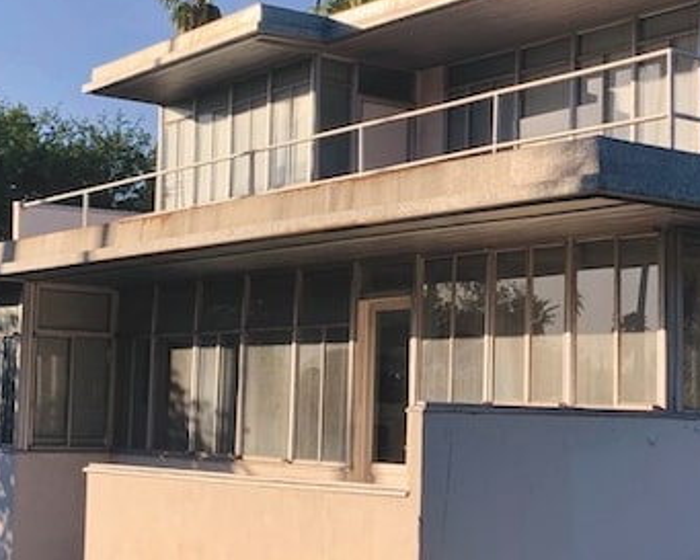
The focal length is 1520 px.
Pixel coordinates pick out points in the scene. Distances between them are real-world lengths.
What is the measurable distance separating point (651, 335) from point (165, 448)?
9.26 metres

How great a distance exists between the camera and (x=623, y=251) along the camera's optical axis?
14.6 m

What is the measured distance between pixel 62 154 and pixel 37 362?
27.5 feet

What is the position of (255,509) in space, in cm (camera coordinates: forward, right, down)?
(1298, -79, 193)

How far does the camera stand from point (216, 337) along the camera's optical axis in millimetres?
20686

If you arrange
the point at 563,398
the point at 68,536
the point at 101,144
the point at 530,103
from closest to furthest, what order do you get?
the point at 563,398 < the point at 530,103 < the point at 68,536 < the point at 101,144

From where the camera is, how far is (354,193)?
1519cm

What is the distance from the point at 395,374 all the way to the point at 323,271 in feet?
6.16

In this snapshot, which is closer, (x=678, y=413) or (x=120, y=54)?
(x=678, y=413)

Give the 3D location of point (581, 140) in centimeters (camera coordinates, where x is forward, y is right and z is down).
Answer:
(1207, 187, -112)

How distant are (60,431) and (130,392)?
111 cm

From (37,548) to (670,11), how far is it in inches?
433

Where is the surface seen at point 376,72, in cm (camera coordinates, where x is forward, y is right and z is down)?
(1972, 35, -271)

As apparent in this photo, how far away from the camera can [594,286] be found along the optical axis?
48.8 ft

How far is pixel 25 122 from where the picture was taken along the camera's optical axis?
2938cm

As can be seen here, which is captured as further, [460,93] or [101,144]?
[101,144]

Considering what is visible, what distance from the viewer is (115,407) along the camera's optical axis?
22.4 metres

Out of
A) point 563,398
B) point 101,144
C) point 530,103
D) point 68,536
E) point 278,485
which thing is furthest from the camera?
point 101,144

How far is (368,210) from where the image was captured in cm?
1490

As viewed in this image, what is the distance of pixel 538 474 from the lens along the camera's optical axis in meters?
11.9

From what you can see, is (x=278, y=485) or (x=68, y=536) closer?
(x=278, y=485)

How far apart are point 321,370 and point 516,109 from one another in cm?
397

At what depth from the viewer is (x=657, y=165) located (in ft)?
40.2
